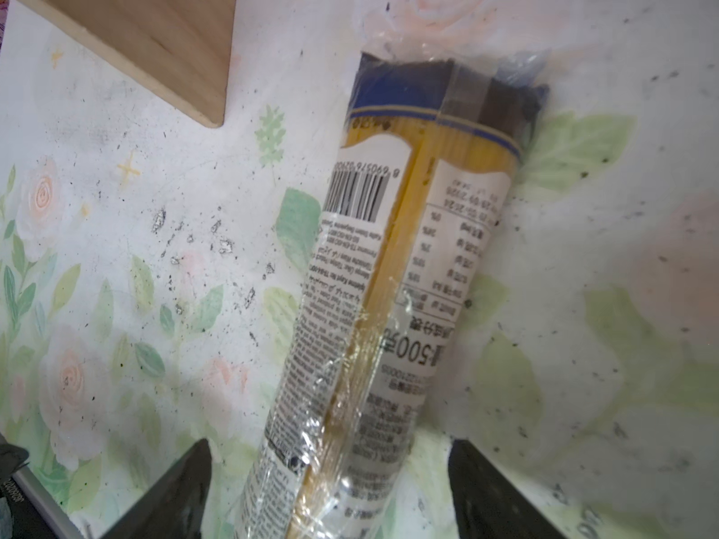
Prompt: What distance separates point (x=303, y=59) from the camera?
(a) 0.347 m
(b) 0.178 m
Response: (b) 0.178 m

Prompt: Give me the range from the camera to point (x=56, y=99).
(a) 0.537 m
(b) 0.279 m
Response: (b) 0.279 m

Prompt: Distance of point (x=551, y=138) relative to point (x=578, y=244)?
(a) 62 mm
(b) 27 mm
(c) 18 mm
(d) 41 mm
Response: (d) 41 mm

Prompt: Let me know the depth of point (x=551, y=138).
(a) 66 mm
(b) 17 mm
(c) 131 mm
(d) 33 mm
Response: (c) 131 mm

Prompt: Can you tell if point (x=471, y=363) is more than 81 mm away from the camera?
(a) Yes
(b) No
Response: (a) Yes

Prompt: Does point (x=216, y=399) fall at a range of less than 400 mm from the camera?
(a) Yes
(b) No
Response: (a) Yes

